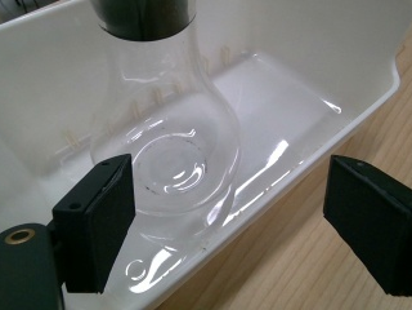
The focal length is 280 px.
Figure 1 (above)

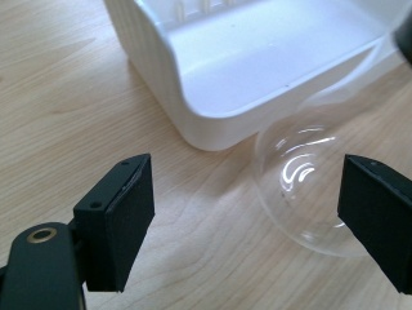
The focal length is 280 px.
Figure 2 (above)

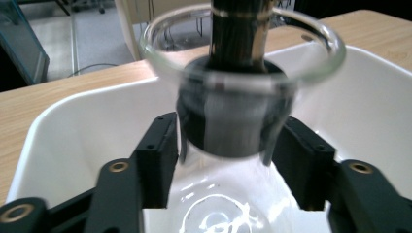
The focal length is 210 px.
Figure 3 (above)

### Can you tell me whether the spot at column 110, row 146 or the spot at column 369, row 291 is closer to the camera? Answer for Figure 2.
spot at column 369, row 291

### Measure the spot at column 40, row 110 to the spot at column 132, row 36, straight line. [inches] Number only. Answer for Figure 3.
57.1

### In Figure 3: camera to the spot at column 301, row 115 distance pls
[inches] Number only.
8.6

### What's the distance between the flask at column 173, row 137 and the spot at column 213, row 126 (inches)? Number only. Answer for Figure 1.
1.3

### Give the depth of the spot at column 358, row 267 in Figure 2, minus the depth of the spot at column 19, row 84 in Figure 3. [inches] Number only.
-34.2

